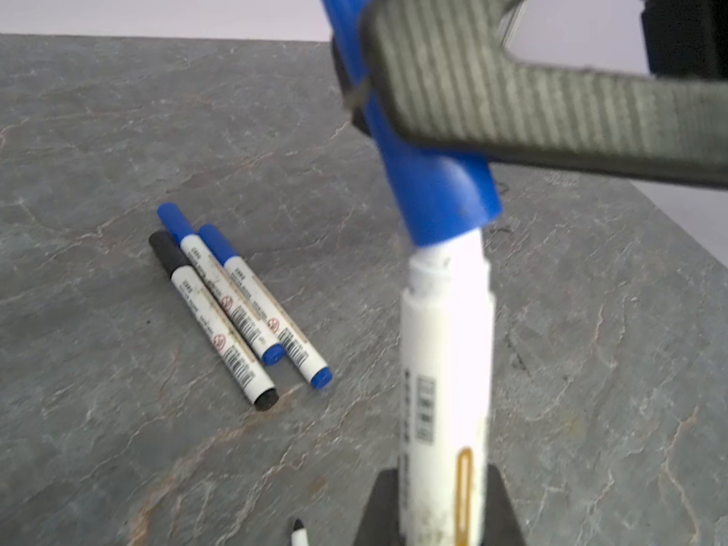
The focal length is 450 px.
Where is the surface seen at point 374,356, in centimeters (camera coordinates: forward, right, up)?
(30.8, 1.0, -5.2)

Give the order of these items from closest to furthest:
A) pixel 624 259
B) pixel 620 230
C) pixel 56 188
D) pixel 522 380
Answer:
pixel 522 380 → pixel 56 188 → pixel 624 259 → pixel 620 230

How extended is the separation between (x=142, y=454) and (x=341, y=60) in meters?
0.242

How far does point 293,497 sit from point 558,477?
163 millimetres

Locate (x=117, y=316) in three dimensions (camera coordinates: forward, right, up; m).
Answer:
(0.292, -0.143, -0.023)

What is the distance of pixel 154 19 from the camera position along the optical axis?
48.6 centimetres

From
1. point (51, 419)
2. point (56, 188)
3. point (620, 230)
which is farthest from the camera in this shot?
point (620, 230)

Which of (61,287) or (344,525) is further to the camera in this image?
(61,287)

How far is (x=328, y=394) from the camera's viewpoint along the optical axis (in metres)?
0.286

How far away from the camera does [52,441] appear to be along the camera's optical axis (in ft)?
0.804

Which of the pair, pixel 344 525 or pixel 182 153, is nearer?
pixel 344 525

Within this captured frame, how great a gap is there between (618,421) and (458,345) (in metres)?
0.320

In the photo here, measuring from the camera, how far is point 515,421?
0.979ft

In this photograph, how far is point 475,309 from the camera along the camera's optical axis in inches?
2.41

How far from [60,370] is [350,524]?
6.71 inches

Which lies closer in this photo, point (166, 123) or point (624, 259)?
point (166, 123)

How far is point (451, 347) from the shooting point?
0.061m

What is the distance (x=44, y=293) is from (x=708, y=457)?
0.456m

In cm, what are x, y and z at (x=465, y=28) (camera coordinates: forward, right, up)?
(4.7, 1.1, 2.5)

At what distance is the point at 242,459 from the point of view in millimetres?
255

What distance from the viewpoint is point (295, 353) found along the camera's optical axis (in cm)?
28.6

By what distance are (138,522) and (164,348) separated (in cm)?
8.6

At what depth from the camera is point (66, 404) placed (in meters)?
0.256
